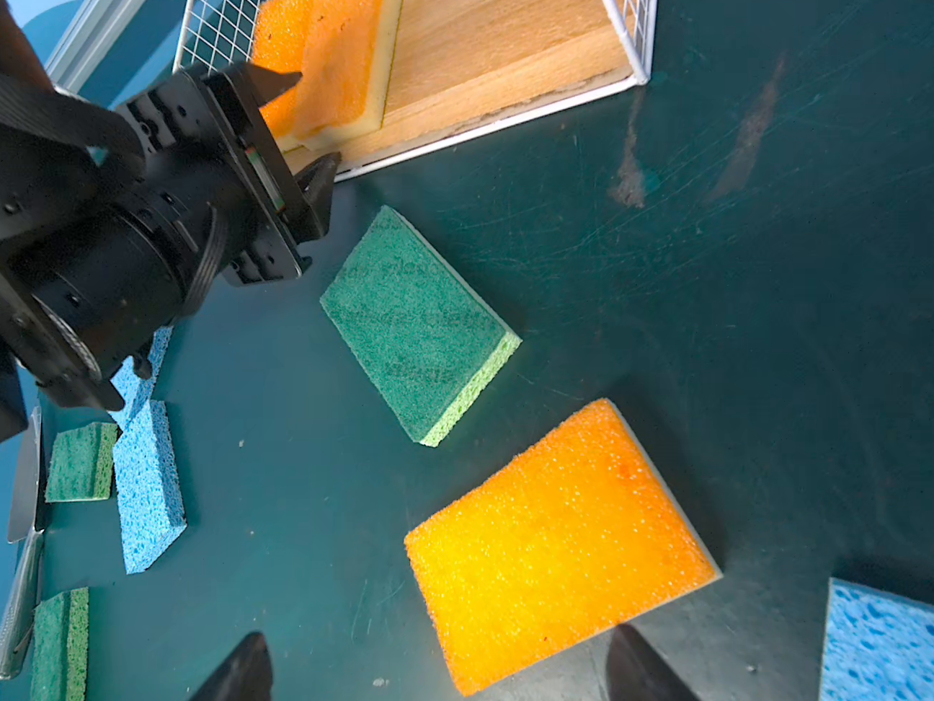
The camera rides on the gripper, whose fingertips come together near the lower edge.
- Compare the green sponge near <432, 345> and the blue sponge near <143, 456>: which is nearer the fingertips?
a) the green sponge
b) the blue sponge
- a
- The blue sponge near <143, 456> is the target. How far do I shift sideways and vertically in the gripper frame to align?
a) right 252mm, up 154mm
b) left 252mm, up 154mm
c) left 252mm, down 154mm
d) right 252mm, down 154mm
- c
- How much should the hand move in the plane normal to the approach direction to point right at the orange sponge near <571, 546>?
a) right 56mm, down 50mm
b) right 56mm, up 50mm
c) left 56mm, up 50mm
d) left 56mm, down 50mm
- a
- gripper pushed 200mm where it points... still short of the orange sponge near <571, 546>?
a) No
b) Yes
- a
